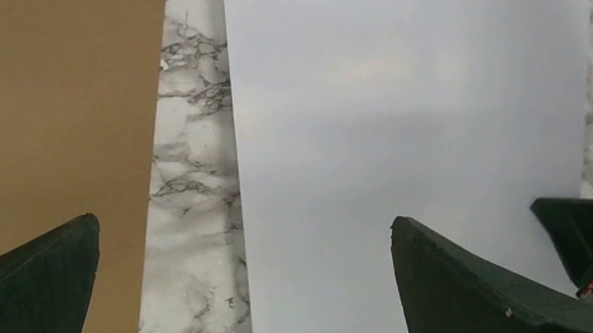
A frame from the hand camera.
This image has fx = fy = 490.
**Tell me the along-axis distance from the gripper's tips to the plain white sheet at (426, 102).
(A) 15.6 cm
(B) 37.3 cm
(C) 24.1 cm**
C

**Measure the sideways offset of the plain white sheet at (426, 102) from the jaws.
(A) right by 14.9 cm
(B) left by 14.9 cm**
A

